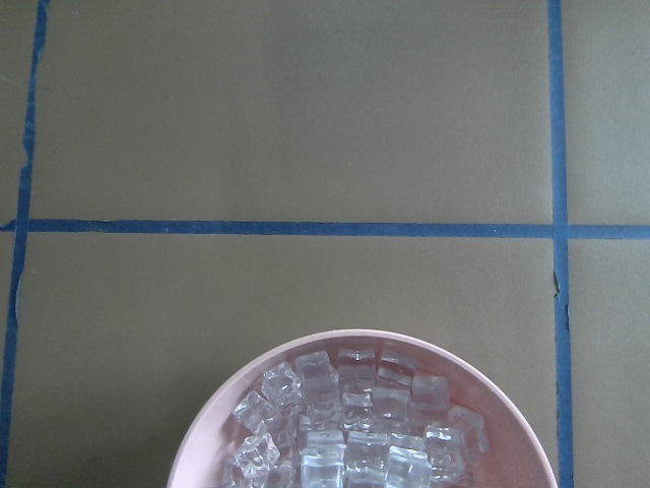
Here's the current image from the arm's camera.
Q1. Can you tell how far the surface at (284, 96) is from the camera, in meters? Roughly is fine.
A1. 0.36 meters

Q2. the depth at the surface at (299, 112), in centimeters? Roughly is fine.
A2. 36 centimeters

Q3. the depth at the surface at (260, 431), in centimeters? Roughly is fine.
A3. 29 centimeters

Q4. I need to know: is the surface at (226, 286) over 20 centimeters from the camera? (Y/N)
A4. Y

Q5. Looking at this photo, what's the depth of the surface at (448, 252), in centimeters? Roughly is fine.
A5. 34 centimeters

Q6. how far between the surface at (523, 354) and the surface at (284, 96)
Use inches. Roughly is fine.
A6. 10 inches

